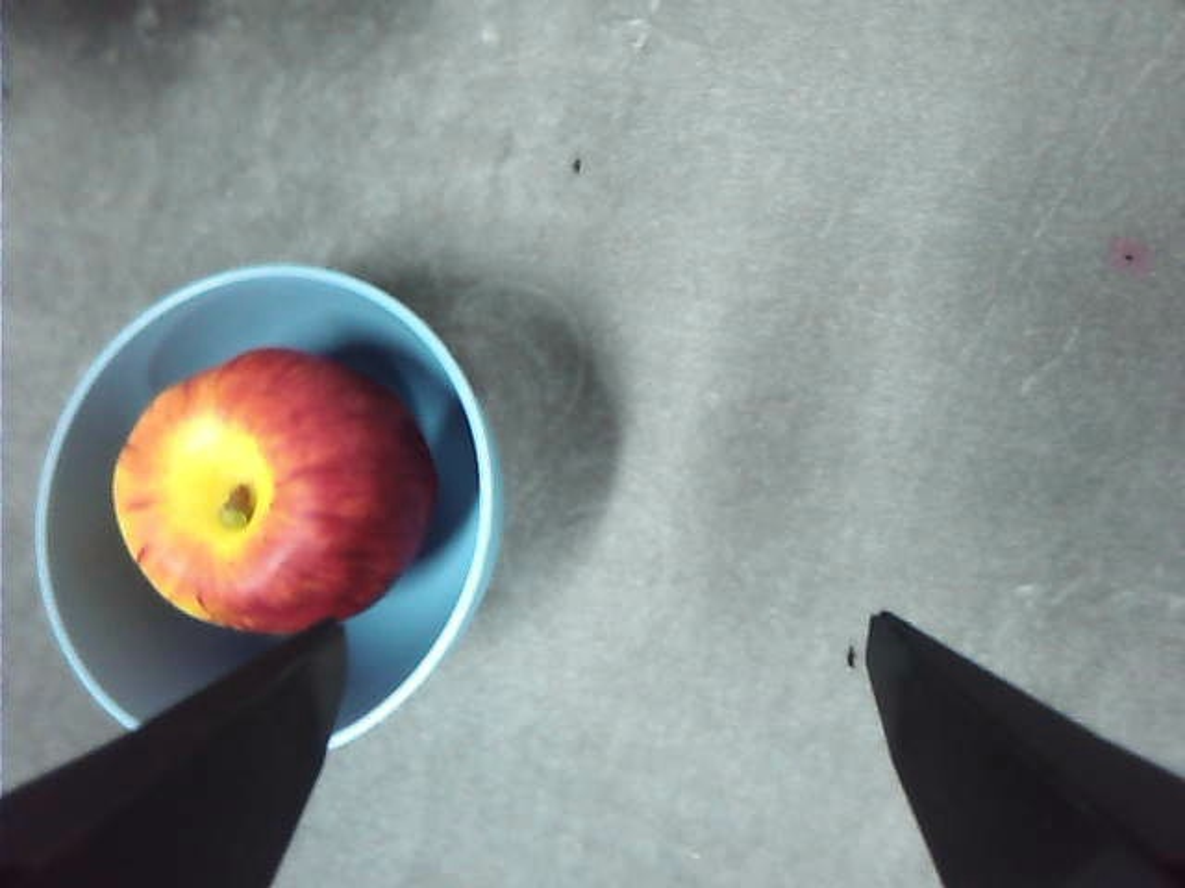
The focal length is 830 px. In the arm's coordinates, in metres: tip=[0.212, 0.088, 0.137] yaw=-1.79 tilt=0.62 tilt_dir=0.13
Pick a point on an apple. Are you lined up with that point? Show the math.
Apple: pixel (273, 485)
Where the gripper would land if it went straight down: (704, 631)
Offset right in the image ≈ -0.089 m
Offset up in the image ≈ 0.032 m
Image right, in the arm's axes = (cos(yaw), sin(yaw)) = (cos(-1.79), sin(-1.79)) = (-0.217, -0.976)
Image up, in the arm's axes = (-sin(yaw), cos(yaw)) = (0.976, -0.217)
Move = offset right * image right + offset up * image up = -0.089 * (-0.217, -0.976) + 0.032 * (0.976, -0.217) = (0.051, 0.080) m
New position = tip + move = (0.212, 0.088) + (0.051, 0.080) = (0.263, 0.168) m
Length of the move = sqrt(0.051^2 + 0.080^2) = 0.095 m
Lined up (within 0.02 m)? 0.095 >= 0.02, so no
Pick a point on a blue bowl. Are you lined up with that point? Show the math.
Blue bowl: pixel (134, 648)
Where the gripper would land if it went straight down: (704, 631)
Offset right in the image ≈ -0.137 m
Offset up in the image ≈ -0.006 m
Image right, in the arm's axes = (cos(yaw), sin(yaw)) = (cos(-1.79), sin(-1.79)) = (-0.217, -0.976)
Image up, in the arm's axes = (-sin(yaw), cos(yaw)) = (0.976, -0.217)
Move = offset right * image right + offset up * image up = -0.137 * (-0.217, -0.976) + (-0.006) * (0.976, -0.217) = (0.024, 0.135) m
New position = tip + move = (0.212, 0.088) + (0.024, 0.135) = (0.236, 0.223) m
Length of the move = sqrt(0.024^2 + 0.135^2) = 0.137 m
Lined up (within 0.02 m)? 0.137 >= 0.02, so no
